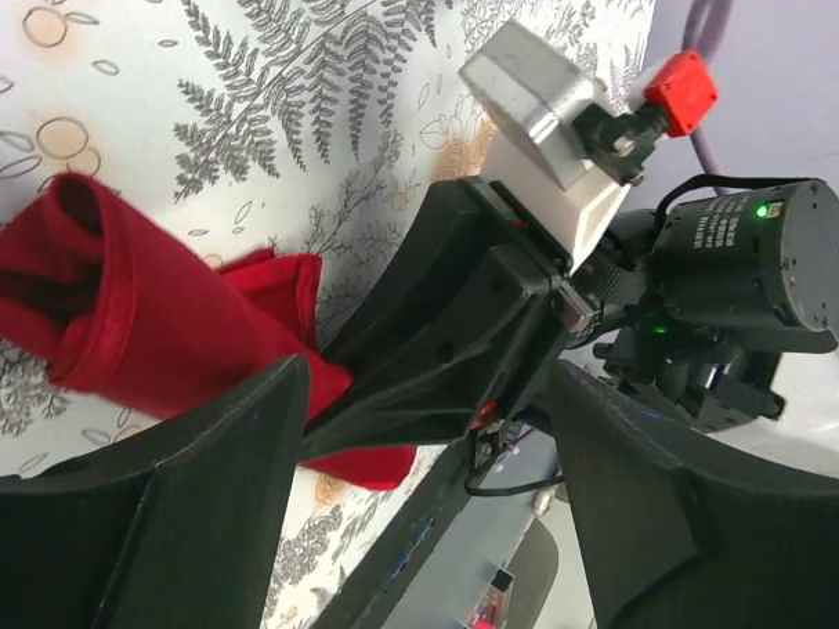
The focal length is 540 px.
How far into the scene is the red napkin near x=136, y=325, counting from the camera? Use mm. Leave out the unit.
124
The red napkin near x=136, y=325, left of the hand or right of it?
left
